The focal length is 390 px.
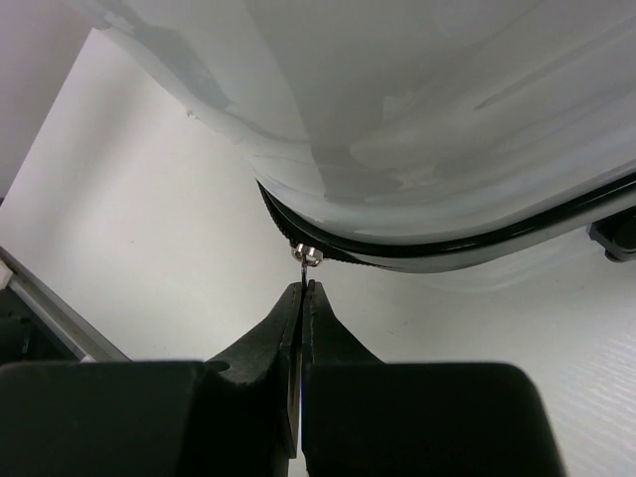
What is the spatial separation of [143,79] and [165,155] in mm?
148

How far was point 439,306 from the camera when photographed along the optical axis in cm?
22.5

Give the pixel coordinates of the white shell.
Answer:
(417, 119)

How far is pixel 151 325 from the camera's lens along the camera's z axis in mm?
320

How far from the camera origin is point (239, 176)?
1.068 feet

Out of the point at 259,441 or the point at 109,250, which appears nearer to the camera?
the point at 259,441

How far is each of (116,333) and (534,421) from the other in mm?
368

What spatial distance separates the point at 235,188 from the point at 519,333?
0.753ft

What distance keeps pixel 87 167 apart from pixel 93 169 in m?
0.015

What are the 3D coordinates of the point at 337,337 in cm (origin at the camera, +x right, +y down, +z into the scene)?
(0.4, 2.2, 9.4)

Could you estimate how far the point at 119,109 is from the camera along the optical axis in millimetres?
466

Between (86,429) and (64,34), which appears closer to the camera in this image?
(86,429)

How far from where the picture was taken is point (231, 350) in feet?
0.287

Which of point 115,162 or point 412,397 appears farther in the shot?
point 115,162

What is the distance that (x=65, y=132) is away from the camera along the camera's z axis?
20.33 inches

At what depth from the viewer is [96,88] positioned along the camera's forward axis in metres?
0.516

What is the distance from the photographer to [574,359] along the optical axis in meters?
0.188

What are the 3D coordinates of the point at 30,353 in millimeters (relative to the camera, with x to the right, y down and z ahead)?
(-288, 108, 385)
